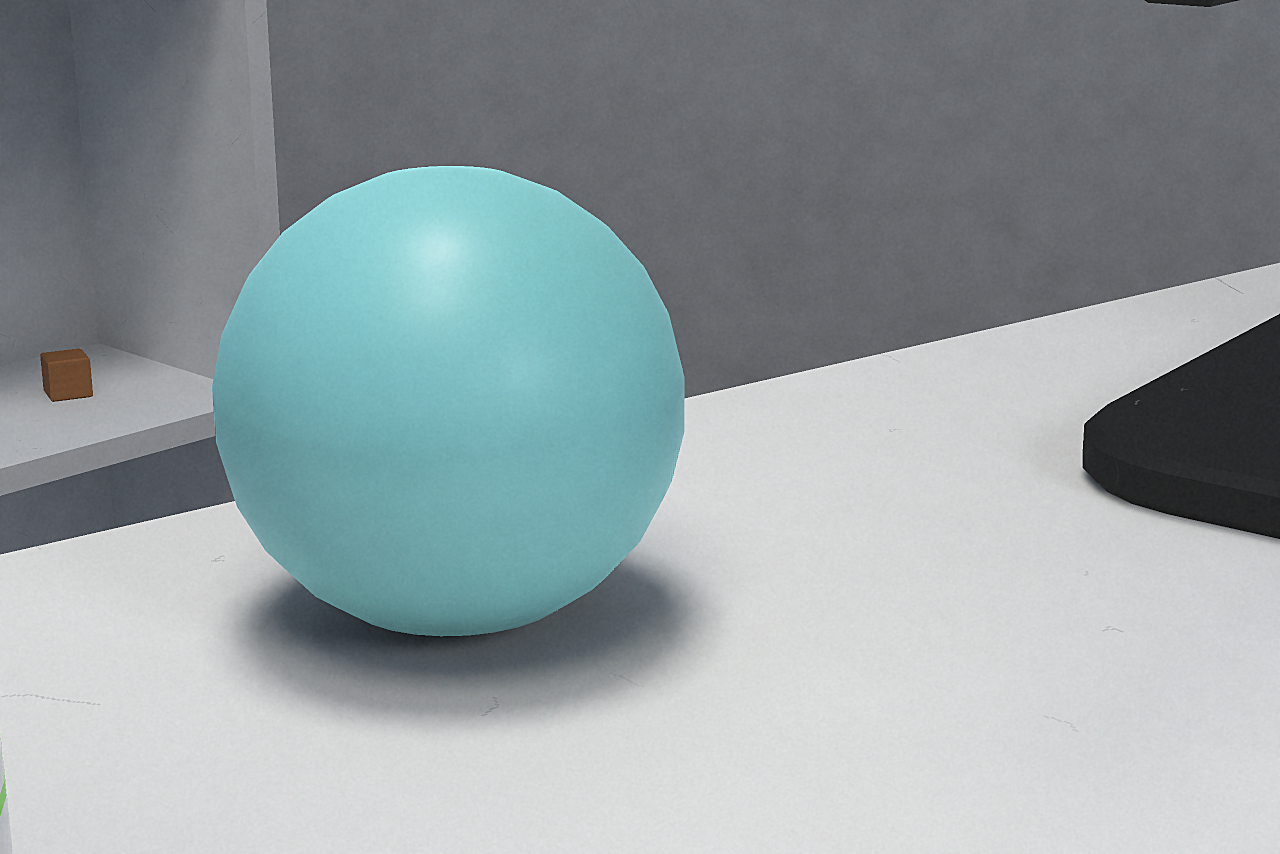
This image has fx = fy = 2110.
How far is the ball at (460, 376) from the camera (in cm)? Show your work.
Real size ≈ 6.7 cm
Endpoints: (344, 610), (554, 190)
Size in the image = sqrt((554 - 344)^2 + (610 - 190)^2) = 470 px
Depth = focal length * real size / size in the image = 2110 * 6.7 / 470 = 30.1 cm
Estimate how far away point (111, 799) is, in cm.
27.0
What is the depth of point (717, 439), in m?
0.411
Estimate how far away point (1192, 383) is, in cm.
41.0
